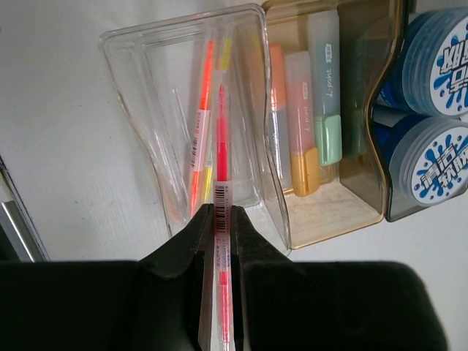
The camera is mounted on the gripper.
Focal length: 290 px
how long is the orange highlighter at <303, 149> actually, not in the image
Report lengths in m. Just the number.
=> 0.114
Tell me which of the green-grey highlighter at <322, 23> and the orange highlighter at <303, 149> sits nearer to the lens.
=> green-grey highlighter
